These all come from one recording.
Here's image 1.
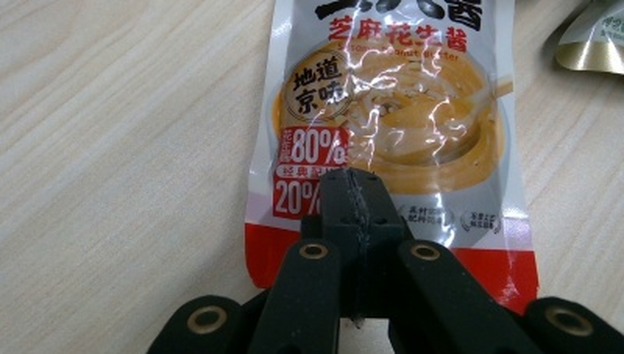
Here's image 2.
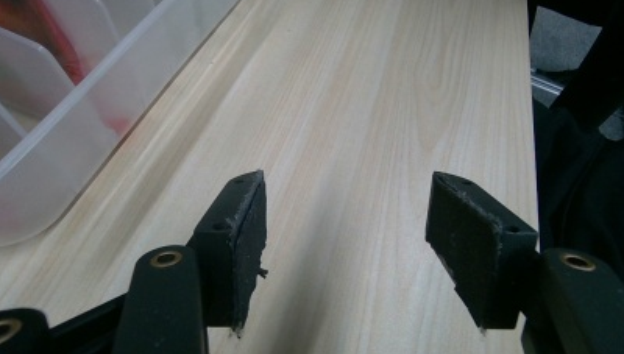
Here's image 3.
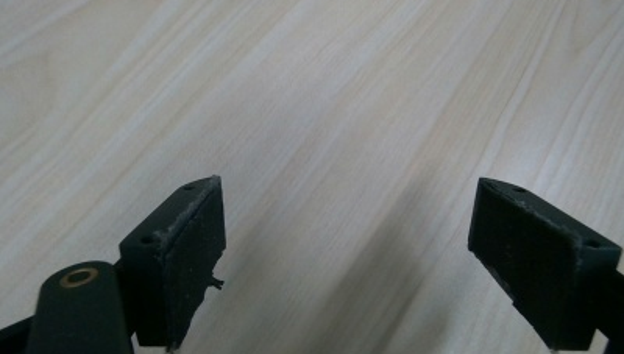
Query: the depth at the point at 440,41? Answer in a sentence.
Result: Relative to the camera, the point at 440,41 sits at a depth of 15.3 centimetres.
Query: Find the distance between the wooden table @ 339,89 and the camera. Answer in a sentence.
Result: The wooden table @ 339,89 has a depth from the camera of 14.2 centimetres.
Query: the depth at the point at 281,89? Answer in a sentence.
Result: Looking through the camera, the point at 281,89 is about 14.1 centimetres away.
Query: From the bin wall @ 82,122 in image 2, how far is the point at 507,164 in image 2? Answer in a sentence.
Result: Measured in 3D, the distance from the bin wall @ 82,122 in image 2 to the point at 507,164 in image 2 is 21.5 centimetres.
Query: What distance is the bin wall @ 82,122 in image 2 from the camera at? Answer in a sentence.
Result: The camera sees the bin wall @ 82,122 in image 2 at a depth of 12.7 centimetres.
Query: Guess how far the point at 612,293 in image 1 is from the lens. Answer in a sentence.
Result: In camera coordinates, the point at 612,293 in image 1 has a depth of 11.4 centimetres.
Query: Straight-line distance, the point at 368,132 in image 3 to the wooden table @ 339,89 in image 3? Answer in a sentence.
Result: The Euclidean distance from the point at 368,132 in image 3 to the wooden table @ 339,89 in image 3 measures 2.3 centimetres.
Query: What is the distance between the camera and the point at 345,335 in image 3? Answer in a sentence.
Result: The estimated depth of the point at 345,335 in image 3 from the camera is 11.2 centimetres.
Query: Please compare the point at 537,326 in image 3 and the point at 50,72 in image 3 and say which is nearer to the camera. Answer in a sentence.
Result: Between the point at 537,326 in image 3 and the point at 50,72 in image 3, the one closer to the camera is the point at 537,326 in image 3.
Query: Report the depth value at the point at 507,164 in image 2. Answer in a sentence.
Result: The z-distance from the camera to the point at 507,164 in image 2 is 19.8 centimetres.
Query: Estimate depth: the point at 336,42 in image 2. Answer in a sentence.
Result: The distance from the camera to the point at 336,42 in image 2 is 22.6 centimetres.
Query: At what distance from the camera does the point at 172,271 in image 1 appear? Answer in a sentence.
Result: The camera's distance to the point at 172,271 in image 1 comes out to 10.8 centimetres.
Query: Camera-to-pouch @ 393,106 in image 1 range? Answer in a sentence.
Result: As far as I can tell, the pouch @ 393,106 in image 1 is 11.1 centimetres from the camera.
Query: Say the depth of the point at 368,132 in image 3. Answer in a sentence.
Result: In camera coordinates, the point at 368,132 in image 3 has a depth of 13.7 centimetres.
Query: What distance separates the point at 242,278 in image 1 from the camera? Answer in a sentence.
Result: The point at 242,278 in image 1 lies at roughly 10.6 centimetres from the camera.
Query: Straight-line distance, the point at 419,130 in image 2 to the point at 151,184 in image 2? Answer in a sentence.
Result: The real-world distance between the point at 419,130 in image 2 and the point at 151,184 in image 2 is approximately 14.7 centimetres.
